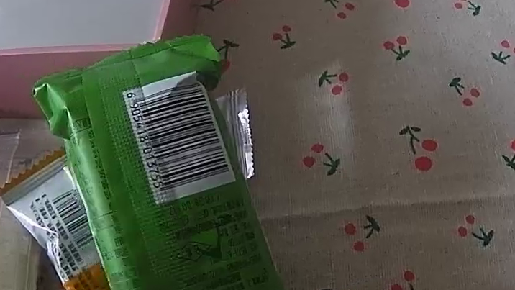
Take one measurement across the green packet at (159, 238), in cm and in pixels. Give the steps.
True size ~ 4.0 cm
Opposite edges: (100, 256), (253, 211)
Apparent size = sqrt((253 - 100)**2 + (256 - 211)**2) = 159 px
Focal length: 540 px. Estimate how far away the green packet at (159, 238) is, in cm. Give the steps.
Distance from the camera = focal length * true size / apparent size = 540 * 4.0 / 159 = 13.6 cm
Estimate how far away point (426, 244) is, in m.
0.170
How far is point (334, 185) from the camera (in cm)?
18.5
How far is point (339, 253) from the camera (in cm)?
17.4
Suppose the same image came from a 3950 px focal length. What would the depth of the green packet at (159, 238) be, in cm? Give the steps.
Distance from the camera = focal length * true size / apparent size = 3950 * 4.0 / 159 = 99.4 cm
